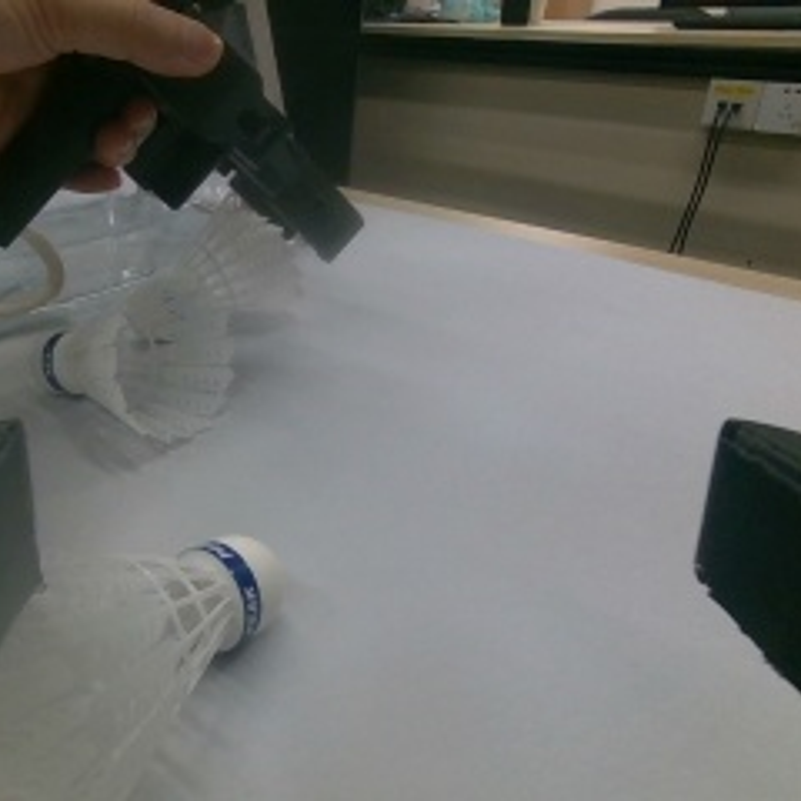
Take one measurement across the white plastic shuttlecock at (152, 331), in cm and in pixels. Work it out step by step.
Real span ≈ 5.4 cm
Opposite edges: (113, 413), (176, 283)
Span in pixels = √((176 - 113)² + (413 - 283)²) = 144 px
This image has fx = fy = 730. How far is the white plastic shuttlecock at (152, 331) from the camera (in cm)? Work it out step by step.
Distance = focal length · real span / span in pixels = 730 · 5.4 / 144 = 27.4 cm
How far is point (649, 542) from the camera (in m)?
0.21
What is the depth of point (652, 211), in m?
1.49
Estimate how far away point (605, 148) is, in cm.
150.3
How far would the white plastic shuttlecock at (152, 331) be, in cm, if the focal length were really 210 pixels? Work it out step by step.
Distance = focal length · real span / span in pixels = 210 · 5.4 / 144 = 7.9 cm
